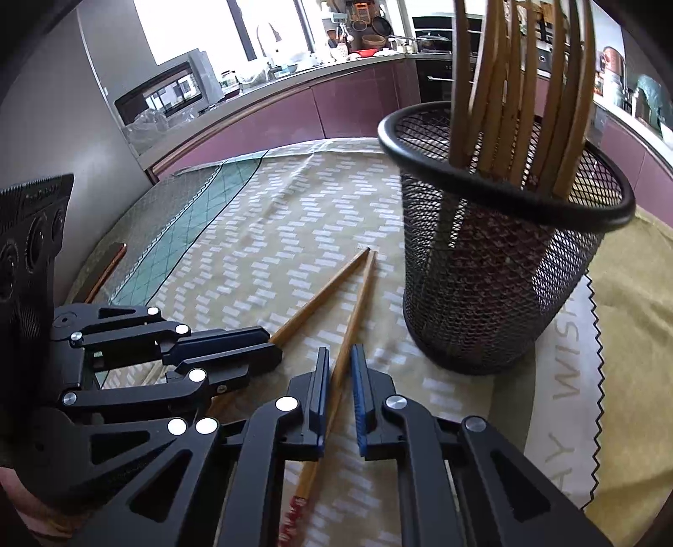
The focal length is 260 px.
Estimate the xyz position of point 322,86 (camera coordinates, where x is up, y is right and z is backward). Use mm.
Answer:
(889, -65, -861)

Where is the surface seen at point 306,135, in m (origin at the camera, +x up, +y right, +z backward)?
(0.620, -0.125, -0.891)

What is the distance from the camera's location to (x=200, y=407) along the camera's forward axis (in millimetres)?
86

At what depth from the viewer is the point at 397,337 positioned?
0.425 feet

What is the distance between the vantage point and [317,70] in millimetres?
790

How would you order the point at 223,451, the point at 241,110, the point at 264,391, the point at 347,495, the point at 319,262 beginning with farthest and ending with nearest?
the point at 241,110, the point at 319,262, the point at 264,391, the point at 347,495, the point at 223,451

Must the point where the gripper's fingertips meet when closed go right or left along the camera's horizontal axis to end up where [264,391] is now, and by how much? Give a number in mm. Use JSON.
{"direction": "left", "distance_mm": 40}

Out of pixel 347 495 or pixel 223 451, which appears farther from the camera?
pixel 347 495

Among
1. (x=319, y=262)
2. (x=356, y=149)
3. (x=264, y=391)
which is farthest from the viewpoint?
(x=356, y=149)

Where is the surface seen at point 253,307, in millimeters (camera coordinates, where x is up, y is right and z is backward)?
(-11, -55, -164)

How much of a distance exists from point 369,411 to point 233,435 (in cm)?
4.6

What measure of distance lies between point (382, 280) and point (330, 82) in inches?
47.14

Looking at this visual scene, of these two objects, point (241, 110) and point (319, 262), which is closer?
point (319, 262)

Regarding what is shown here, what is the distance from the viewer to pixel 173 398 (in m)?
0.077

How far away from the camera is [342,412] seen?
0.112 m

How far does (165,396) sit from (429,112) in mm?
152

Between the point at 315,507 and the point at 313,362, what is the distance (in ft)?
0.247

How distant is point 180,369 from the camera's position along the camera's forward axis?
0.096 metres

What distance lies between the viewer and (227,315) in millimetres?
165

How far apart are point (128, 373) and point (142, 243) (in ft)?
0.672

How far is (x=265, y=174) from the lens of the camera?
0.278m

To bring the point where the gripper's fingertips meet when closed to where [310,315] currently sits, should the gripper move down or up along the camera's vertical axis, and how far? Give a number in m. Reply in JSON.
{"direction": "up", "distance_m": 0.023}

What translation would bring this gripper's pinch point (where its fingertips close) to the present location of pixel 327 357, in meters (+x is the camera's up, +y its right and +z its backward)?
(0.007, -0.006, 0.017)

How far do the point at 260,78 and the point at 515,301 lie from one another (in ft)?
5.194

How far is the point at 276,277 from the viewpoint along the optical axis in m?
0.175

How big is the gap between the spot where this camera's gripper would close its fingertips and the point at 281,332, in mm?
37

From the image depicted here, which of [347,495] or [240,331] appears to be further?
[240,331]
